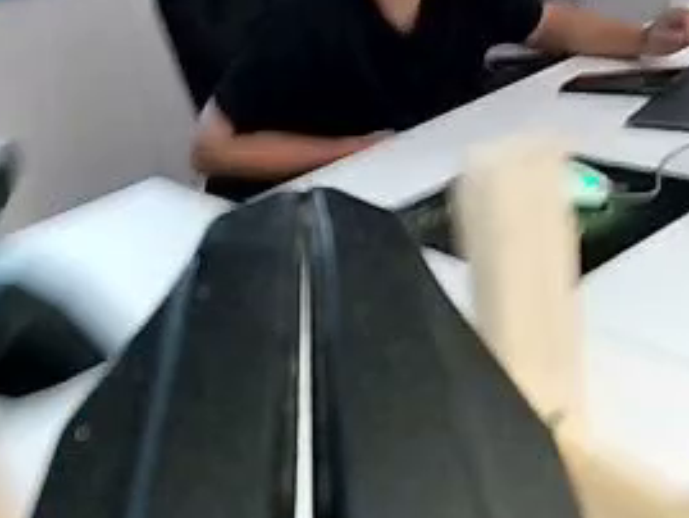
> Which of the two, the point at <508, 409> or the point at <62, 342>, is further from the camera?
the point at <62, 342>
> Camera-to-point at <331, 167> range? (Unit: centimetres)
102.1 centimetres
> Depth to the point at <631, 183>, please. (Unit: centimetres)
82.9 centimetres
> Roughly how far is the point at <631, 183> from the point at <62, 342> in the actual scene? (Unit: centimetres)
72.9 centimetres
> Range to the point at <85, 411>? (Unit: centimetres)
6.4 centimetres
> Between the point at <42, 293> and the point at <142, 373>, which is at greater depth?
the point at <42, 293>
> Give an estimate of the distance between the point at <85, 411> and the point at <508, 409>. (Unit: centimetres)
3.4 centimetres
